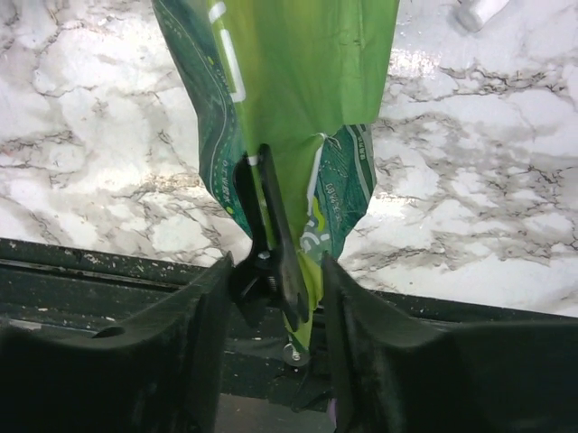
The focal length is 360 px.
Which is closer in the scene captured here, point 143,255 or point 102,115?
point 102,115

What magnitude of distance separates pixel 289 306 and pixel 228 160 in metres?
0.09

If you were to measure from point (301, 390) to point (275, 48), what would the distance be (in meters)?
0.36

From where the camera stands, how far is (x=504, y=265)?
1.102ft

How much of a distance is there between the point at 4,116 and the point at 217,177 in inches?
10.05

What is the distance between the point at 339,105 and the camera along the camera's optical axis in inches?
6.69

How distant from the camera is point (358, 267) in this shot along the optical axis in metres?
0.35

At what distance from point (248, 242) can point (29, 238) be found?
22.6 centimetres

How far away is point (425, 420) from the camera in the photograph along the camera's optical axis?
29mm

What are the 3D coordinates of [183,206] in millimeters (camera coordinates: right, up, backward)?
(-102, 12, -337)

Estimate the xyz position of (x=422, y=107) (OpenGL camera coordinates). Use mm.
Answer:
(110, 93, -296)

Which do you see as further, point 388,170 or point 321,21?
point 388,170

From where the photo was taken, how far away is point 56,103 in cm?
31.2

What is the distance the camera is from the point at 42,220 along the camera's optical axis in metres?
0.35

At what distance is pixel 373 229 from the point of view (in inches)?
13.09

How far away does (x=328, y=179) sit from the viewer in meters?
0.21
